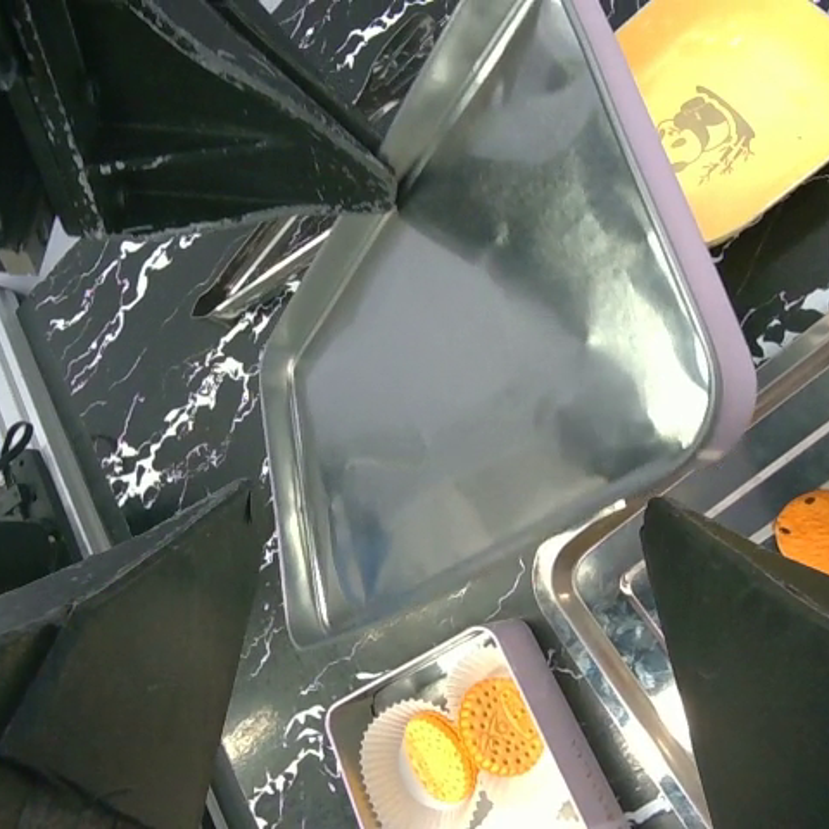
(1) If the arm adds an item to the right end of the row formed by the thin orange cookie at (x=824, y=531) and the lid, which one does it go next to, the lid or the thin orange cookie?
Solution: The thin orange cookie
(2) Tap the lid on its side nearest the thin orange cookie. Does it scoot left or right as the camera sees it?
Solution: Left
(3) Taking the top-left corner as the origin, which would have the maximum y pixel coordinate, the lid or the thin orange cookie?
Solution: The thin orange cookie
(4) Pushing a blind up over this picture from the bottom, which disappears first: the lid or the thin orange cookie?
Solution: The thin orange cookie
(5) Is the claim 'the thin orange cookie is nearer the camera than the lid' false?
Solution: Yes
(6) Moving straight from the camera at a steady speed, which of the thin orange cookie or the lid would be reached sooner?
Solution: The lid
